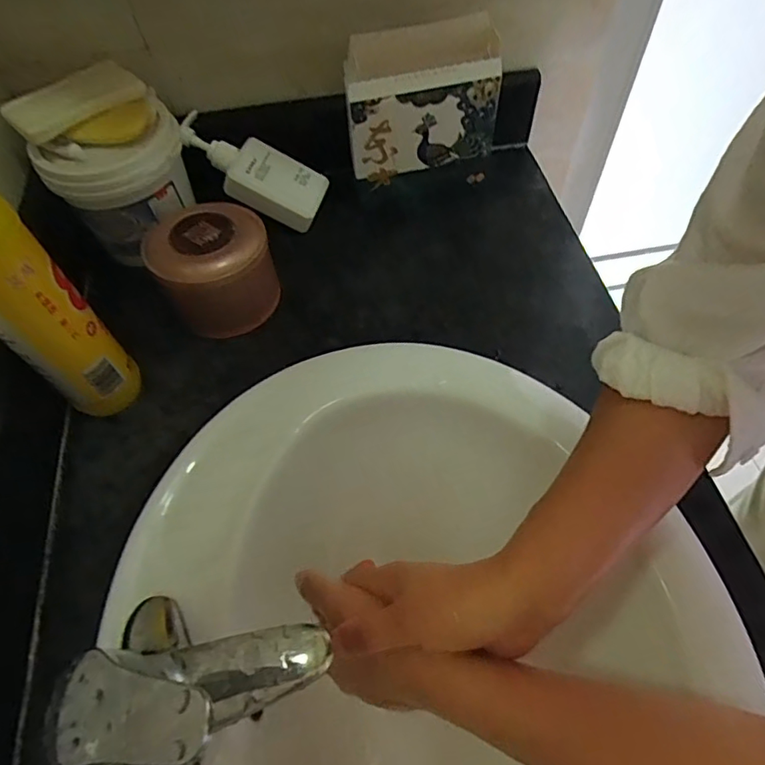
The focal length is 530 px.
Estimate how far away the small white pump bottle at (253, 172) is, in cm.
53.5
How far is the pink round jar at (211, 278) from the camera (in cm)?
47.2
